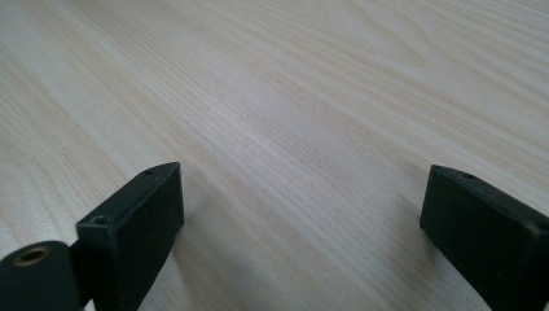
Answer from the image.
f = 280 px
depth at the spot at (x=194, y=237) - 3.9 inches.
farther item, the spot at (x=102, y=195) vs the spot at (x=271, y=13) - The spot at (x=271, y=13).
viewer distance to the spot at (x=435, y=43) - 5.7 inches.
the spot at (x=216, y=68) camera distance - 5.4 inches.
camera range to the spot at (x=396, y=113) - 4.9 inches.
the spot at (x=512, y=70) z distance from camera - 5.4 inches.
